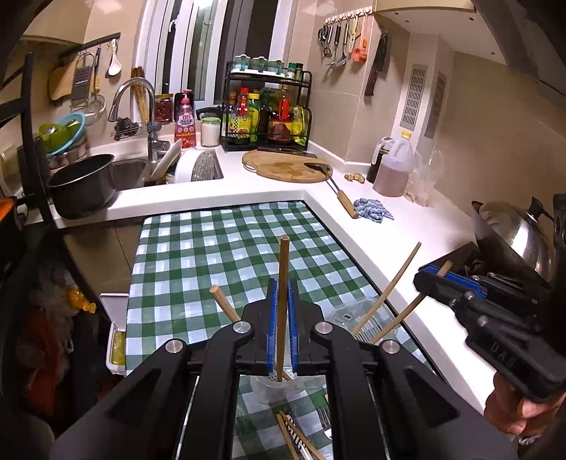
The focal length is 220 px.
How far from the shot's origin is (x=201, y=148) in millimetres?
934

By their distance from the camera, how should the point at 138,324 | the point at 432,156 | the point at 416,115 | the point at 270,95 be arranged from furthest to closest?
the point at 270,95 > the point at 416,115 > the point at 432,156 > the point at 138,324

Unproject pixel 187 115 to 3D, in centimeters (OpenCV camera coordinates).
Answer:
(-43.3, -51.8, 81.5)

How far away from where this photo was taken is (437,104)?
1.967 feet

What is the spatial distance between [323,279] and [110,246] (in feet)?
2.047

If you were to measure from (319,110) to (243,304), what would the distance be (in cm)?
89.5

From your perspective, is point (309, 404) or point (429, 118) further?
point (429, 118)

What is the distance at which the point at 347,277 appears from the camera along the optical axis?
0.455 m

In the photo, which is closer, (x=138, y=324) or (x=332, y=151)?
(x=138, y=324)

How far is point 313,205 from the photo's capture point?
63.1 centimetres

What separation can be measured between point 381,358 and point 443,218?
862mm

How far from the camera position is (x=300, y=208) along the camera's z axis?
2.171 feet

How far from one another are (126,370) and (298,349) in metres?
0.331

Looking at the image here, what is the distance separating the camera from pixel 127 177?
0.644 metres

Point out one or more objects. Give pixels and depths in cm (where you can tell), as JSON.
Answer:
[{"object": "upright wooden chopstick", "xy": [282, 283], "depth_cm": 11.6}, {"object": "clear container", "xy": [368, 318]}, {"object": "clear holder", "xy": [279, 384]}]

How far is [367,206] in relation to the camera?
56.4 cm

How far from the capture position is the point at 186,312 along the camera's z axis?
0.330m

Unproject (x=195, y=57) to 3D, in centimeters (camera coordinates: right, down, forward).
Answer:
(-45.0, -88.1, 77.8)
